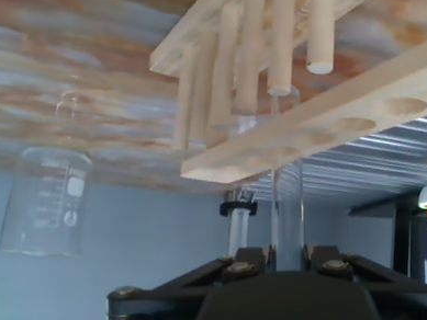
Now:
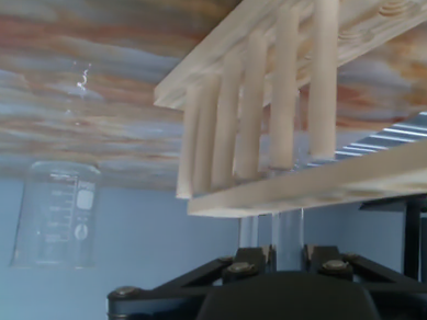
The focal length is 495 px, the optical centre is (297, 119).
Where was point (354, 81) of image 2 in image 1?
[350, 47]
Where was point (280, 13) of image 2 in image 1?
out of view
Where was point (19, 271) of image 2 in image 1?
[4, 269]
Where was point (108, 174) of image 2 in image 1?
[99, 167]
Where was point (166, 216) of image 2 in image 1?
[155, 218]
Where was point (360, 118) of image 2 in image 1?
hidden
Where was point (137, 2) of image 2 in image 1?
out of view
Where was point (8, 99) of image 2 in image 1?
[7, 65]
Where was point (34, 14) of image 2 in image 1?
out of view
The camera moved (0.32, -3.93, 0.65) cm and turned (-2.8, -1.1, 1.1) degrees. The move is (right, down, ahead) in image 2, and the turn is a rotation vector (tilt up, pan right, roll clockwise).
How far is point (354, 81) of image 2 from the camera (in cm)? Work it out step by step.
Match in image 1: (350, 47)
Lens distortion: small
Without the rotation = (350, 47) rotated by (2.8, 1.1, -1.1) degrees = (358, 21)
Disparity in y = 21 − 81 = -60 px
Pixels from centre = 21 − 119 = -98 px
Depth = (focal length × move down − pixels from centre × move ahead) / disparity = (495 × (-3.93) − (-98) × 0.65) / (-60) = (-1945.35 − (-63.7)) / (-60) = -1881.65 / (-60) = 31.4 cm
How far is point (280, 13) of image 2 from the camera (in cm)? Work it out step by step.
Match in image 1: out of view, so can't triangulate
Depth by eye ≈ 21.0 cm
